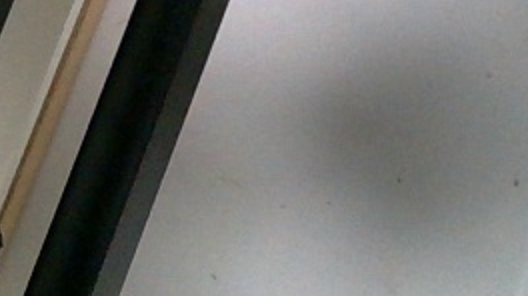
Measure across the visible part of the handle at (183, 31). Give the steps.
Actual size ≈ 1.0 cm
Opposite edges: (133, 12), (212, 42)
Apparent size = sqrt((212 - 133)^2 + (42 - 12)^2) = 85 px
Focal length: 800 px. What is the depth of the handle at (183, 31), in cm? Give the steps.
Depth = focal length * actual size / apparent size = 800 * 1.0 / 85 = 9.4 cm
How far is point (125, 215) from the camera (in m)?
0.09
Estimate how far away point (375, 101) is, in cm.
25.2
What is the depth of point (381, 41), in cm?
25.5
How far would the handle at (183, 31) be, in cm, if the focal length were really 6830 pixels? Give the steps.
Depth = focal length * actual size / apparent size = 6830 * 1.0 / 85 = 80.4 cm
